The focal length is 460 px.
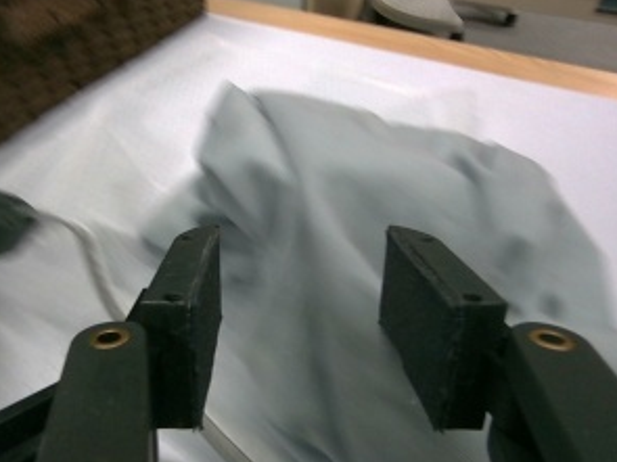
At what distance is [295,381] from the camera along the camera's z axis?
0.176m

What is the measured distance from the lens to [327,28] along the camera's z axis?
1.619 feet

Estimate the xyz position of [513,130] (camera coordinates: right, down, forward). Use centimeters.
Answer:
(14.9, -7.4, 34.7)

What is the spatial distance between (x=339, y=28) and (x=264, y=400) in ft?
1.396

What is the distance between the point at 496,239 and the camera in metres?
0.208

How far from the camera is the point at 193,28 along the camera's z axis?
0.448m

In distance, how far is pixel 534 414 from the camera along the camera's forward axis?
0.195 feet

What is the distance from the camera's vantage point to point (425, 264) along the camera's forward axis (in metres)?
0.087

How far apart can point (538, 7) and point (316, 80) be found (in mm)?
1134

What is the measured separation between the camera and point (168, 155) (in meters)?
0.305

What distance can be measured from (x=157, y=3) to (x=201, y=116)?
14.2cm

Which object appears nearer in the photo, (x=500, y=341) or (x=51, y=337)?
(x=500, y=341)

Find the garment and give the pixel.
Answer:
[387,201]

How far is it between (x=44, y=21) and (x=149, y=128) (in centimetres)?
10.2

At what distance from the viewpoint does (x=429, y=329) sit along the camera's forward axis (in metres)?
0.081

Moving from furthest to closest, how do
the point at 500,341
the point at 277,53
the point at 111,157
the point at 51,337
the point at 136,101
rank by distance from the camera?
1. the point at 277,53
2. the point at 136,101
3. the point at 111,157
4. the point at 51,337
5. the point at 500,341

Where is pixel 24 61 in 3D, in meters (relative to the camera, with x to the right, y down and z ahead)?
(-0.199, -0.119, 0.299)

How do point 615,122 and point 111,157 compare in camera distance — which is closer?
point 111,157
